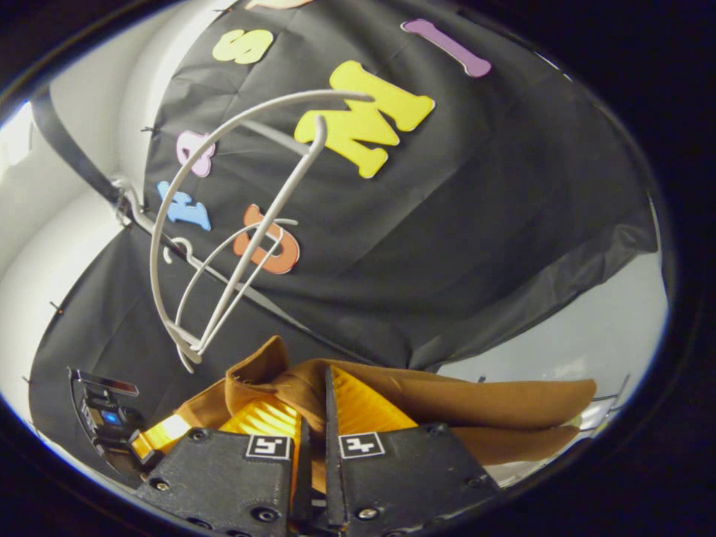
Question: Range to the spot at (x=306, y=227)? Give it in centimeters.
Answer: Its depth is about 79.3cm.

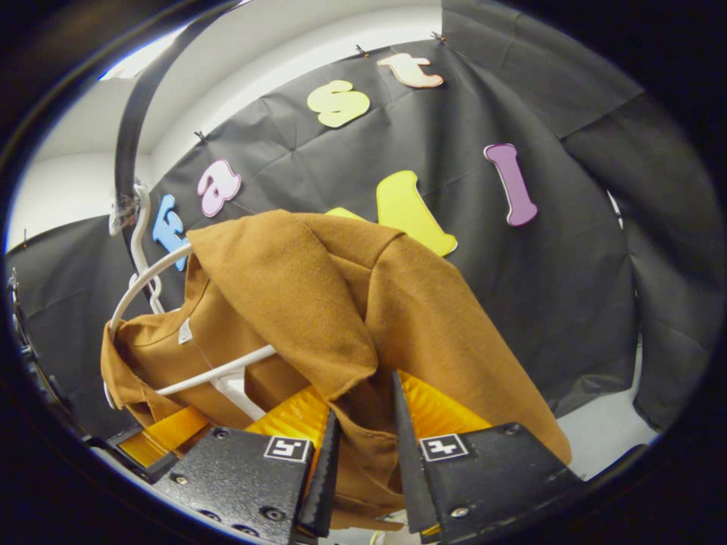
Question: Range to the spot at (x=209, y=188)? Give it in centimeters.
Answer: Its depth is about 71.1cm.

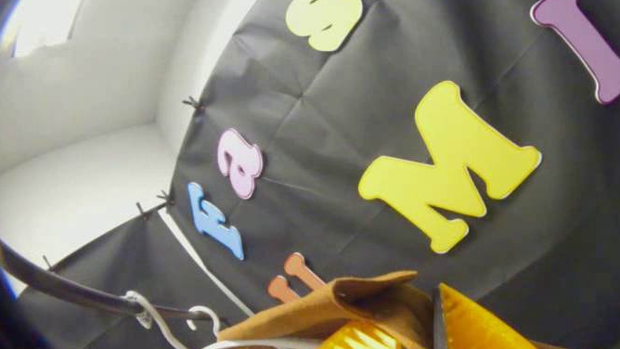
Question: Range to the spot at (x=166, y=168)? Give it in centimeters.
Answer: Its depth is about 112.8cm.

